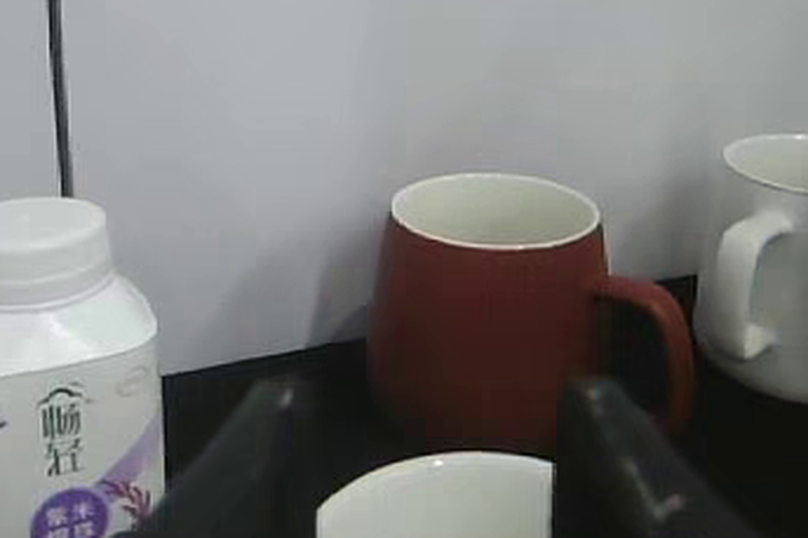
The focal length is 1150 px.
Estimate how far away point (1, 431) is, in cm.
29.0
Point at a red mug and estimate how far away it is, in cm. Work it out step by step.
Position in the image: (492, 285)
Edges: (374, 313), (682, 313)
Apparent size = 682 − 374 = 308 px
True size ≈ 11.1 cm
Depth = focal length × true size ÷ apparent size = 1150 × 11.1 ÷ 308 = 41.4 cm
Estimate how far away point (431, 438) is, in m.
0.418
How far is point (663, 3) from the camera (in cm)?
53.5
